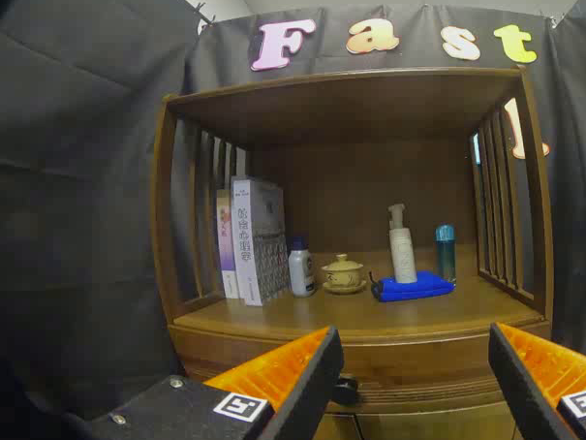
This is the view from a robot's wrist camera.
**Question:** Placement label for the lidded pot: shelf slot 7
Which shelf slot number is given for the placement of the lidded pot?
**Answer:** The lidded pot is assigned to shelf slot 7.

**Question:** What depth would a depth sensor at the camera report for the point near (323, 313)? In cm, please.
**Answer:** approximately 49.2 cm

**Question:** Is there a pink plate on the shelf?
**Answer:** No, there is not.

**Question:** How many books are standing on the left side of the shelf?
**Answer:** There are two books.

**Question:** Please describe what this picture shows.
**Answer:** A gripper with orange-faced fingers is positioned before a wooden shelf holding books, bottles, a lidded pot and a blue folded item, with dark fabric and colourful letters around it.

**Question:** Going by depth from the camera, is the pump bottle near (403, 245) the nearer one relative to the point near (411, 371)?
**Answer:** no

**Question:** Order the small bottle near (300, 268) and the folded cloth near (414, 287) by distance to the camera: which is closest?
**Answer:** the folded cloth

